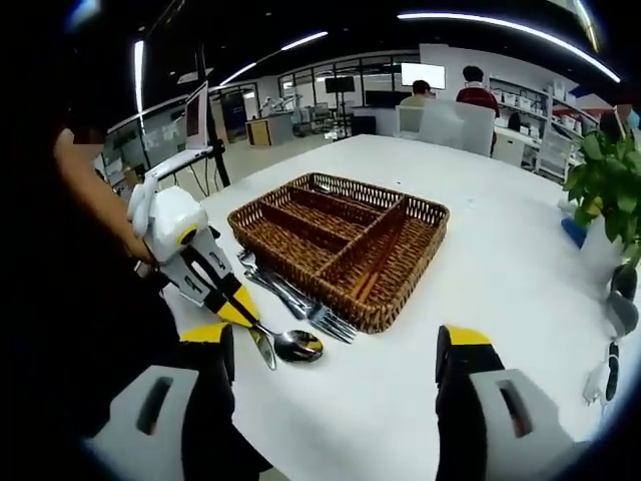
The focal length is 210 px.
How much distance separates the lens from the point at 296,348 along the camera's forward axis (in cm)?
20.7

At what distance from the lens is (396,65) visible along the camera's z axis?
4290mm

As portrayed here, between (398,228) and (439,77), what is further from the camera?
(439,77)

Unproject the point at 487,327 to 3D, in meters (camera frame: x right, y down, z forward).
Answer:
(0.213, 0.128, 0.212)

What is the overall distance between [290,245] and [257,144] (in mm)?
5562

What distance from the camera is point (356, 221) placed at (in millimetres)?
395

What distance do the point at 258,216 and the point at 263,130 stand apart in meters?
5.029

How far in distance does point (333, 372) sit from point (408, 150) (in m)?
0.901

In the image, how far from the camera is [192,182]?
3.257 meters

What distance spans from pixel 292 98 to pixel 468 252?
640.4cm

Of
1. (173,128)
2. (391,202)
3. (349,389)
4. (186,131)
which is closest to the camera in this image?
(349,389)

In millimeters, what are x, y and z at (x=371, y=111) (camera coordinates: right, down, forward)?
(856, -2696, 4058)

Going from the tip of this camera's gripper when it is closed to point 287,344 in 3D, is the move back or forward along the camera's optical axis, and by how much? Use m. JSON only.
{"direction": "forward", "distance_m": 0.082}

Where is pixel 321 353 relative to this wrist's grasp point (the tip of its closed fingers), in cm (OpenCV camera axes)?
(-2.4, 8.0, 8.6)

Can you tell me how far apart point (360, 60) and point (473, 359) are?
6.840 meters

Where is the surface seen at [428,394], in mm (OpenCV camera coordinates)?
(106, 177, 165)

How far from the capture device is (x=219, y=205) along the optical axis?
558mm

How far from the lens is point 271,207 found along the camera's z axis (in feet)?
1.354

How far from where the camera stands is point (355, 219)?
1.296 feet

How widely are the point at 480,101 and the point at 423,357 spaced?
225.4cm

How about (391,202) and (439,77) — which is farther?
(439,77)

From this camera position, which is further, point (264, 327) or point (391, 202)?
point (391, 202)

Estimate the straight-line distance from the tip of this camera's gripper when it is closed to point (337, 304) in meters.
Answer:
0.118

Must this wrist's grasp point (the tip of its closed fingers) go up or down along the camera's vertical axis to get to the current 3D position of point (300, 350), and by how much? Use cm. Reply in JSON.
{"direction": "down", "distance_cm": 7.2}

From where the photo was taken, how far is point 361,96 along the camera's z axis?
16.856 ft

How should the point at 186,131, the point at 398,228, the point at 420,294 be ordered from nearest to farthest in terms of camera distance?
the point at 420,294
the point at 398,228
the point at 186,131

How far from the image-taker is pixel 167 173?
50.7 centimetres
